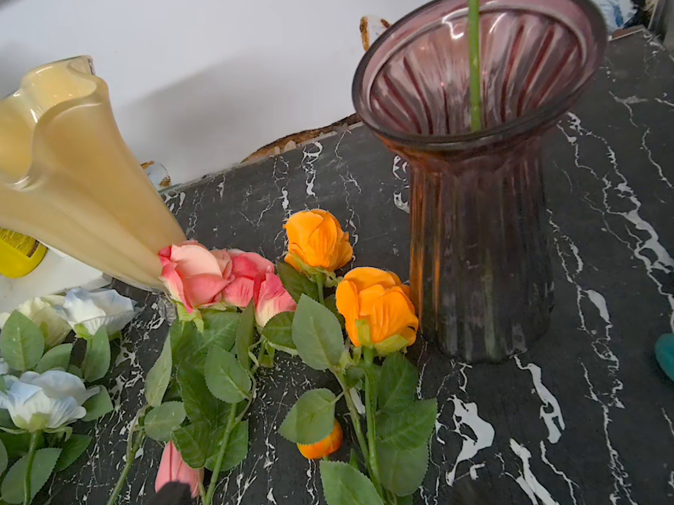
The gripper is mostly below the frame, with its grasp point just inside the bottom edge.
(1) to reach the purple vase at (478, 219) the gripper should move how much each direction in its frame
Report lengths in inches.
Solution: 2.8 to the right, then 0.8 up, then 5.0 forward
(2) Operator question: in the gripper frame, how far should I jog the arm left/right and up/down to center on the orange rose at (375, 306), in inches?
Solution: 1.4 to the right, then 2.8 down
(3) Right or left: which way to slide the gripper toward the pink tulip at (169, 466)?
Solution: left
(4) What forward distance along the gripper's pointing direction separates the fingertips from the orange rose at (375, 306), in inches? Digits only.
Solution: 8.0
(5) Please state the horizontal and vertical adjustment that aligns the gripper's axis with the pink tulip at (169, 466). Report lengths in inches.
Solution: 5.1 to the left, then 7.4 down
